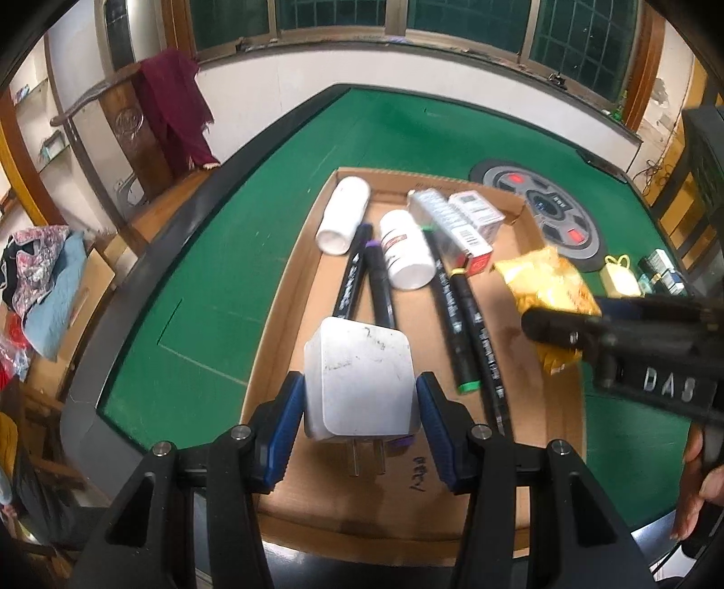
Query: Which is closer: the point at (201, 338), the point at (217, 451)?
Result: point at (217, 451)
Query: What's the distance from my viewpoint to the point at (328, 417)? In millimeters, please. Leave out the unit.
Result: 85
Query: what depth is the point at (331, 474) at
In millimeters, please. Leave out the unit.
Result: 138
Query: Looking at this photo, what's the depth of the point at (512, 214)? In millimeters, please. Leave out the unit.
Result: 243
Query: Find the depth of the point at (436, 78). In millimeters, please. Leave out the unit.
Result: 871
